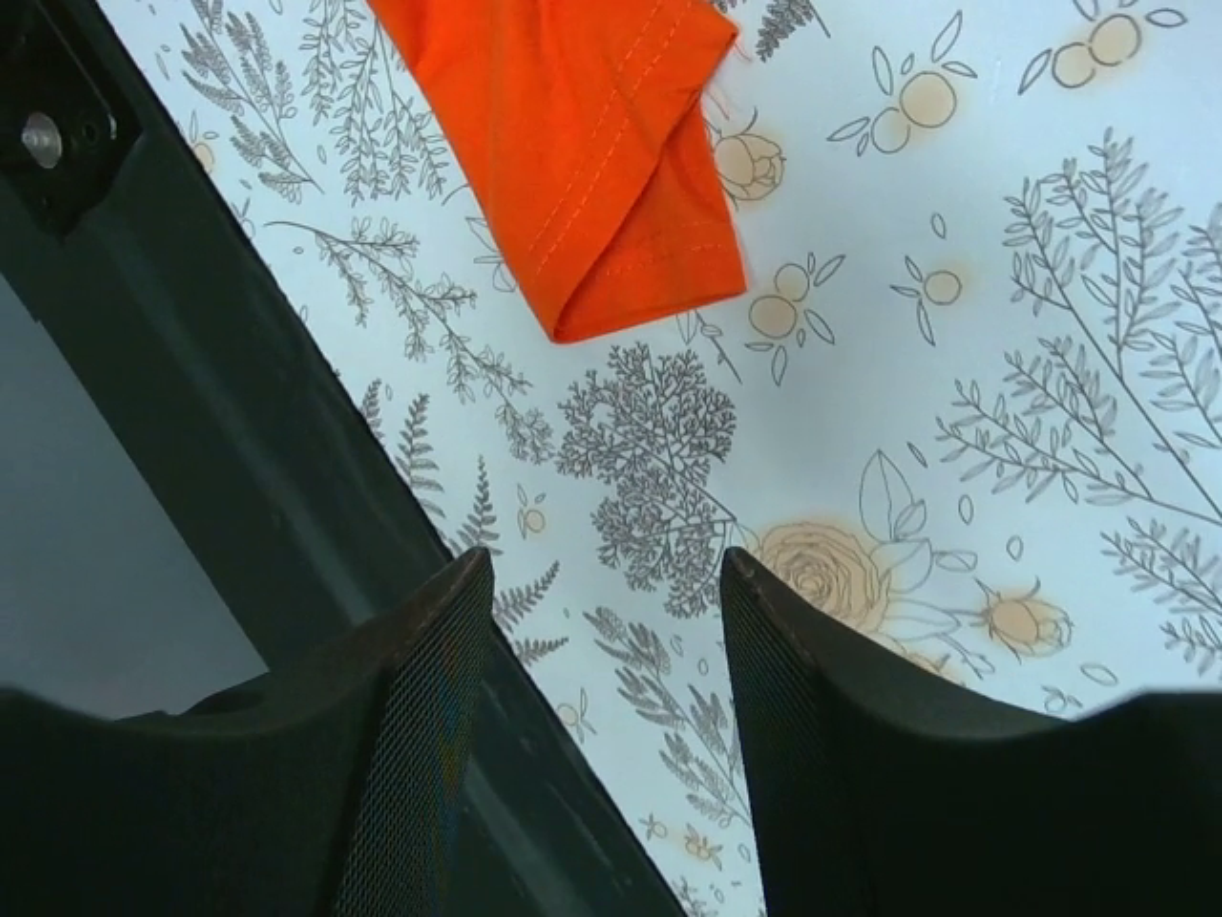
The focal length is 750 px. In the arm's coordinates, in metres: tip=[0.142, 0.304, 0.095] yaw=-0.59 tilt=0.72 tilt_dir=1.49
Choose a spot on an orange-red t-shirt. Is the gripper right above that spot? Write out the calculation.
Orange-red t-shirt: pixel (566, 100)
Going straight down, the gripper lands at: (713, 469)
Gap right in the picture ≈ -0.040 m
Gap up in the picture ≈ 0.101 m
Picture right, in the arm's axes = (cos(yaw), sin(yaw)) = (cos(-0.59), sin(-0.59)) = (0.831, -0.556)
Picture up, in the arm's axes = (-sin(yaw), cos(yaw)) = (0.556, 0.831)
Move = gap right × picture right + gap up × picture up = -0.040 × (0.831, -0.556) + 0.101 × (0.556, 0.831) = (0.023, 0.106) m
Goal = tip + move = (0.142, 0.304) + (0.023, 0.106) = (0.165, 0.410) m
Length of the move = √(0.023² + 0.106²) = 0.108 m
Lined up (within 0.02 m)? 0.108 ≥ 0.02, so no
